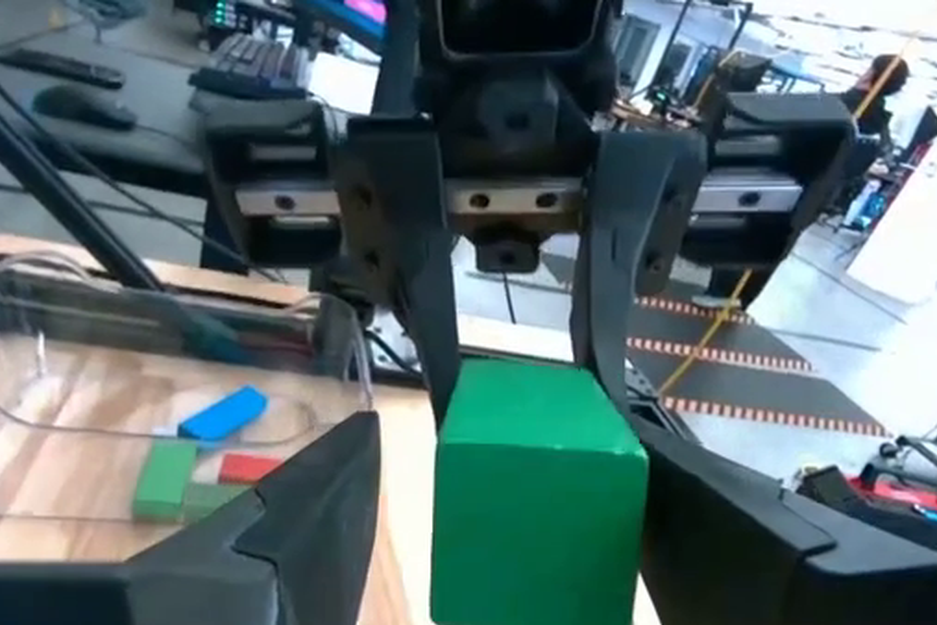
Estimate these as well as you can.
To make the red block at 244,468's bounding box enclose the chunky green block at 540,455 as well, do you extend it on the right or left side?
Answer: Right
If the robot clears objects from left to right in the image, which does it pick first, the chunky green block at 540,455 or the red block at 244,468?
Answer: The red block
Making a collage where they overlap and the real depth order is kept, which of the chunky green block at 540,455 or the red block at 244,468 goes behind?
Answer: The red block
Someone ordered these by distance from the lens, farthest first: the chunky green block at 540,455, then the red block at 244,468. Is that wrong or correct?
Answer: Wrong
